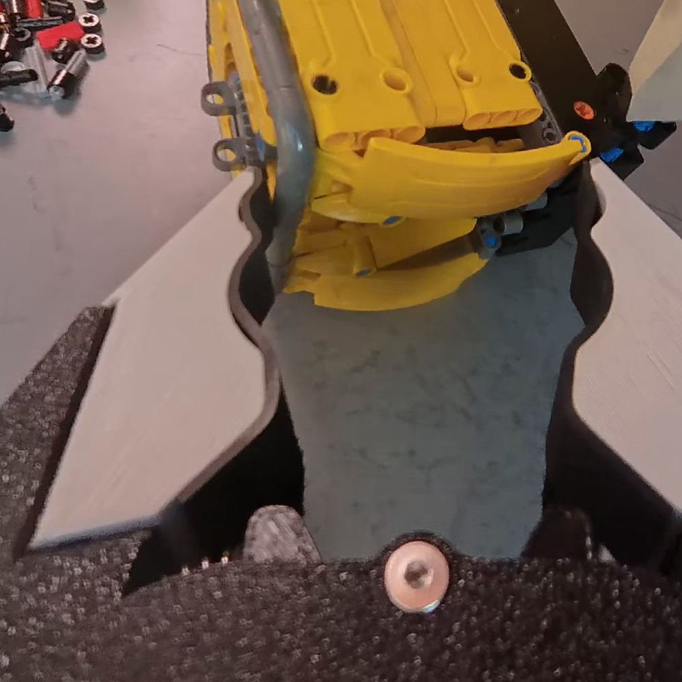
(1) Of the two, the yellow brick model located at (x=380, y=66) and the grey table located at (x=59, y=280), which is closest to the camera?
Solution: The yellow brick model
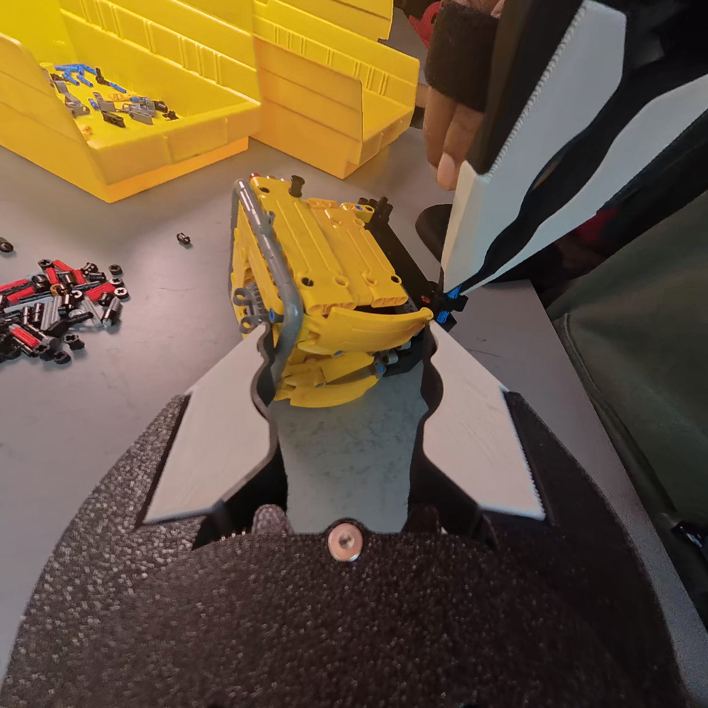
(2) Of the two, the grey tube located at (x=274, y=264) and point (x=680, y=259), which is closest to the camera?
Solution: The grey tube located at (x=274, y=264)
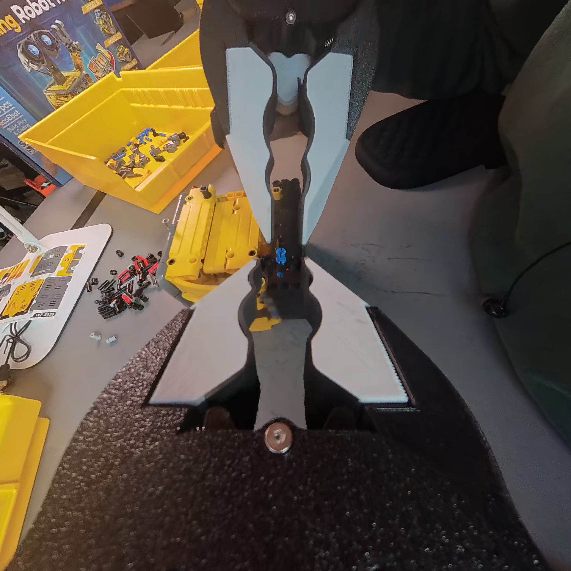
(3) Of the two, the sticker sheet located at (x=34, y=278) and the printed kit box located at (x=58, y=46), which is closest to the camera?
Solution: The sticker sheet
